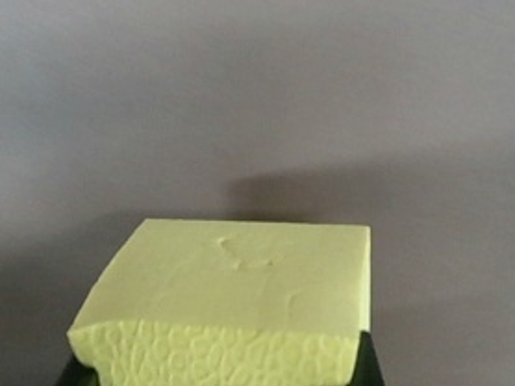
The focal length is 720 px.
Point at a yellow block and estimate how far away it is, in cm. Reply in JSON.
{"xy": [217, 329], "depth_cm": 13.0}
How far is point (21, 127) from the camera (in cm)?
22.9
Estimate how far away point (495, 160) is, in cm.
21.5
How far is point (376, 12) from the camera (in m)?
0.21
